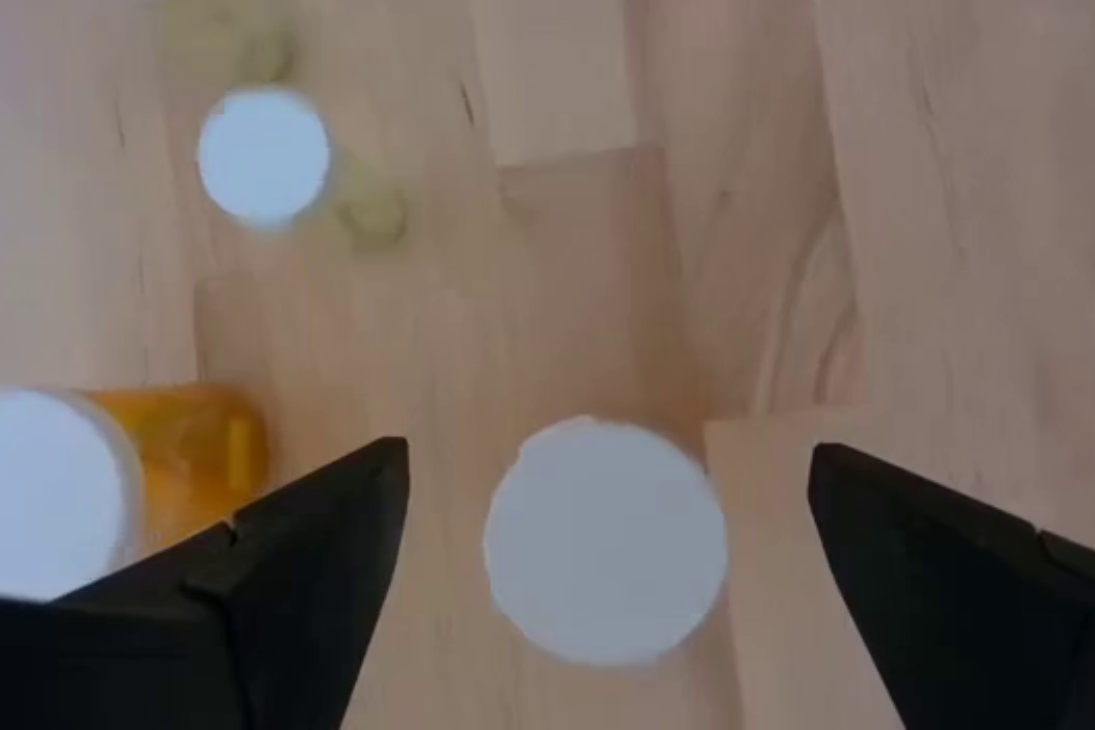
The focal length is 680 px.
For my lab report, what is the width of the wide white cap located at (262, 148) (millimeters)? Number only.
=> 27
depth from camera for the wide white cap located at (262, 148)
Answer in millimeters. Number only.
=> 131
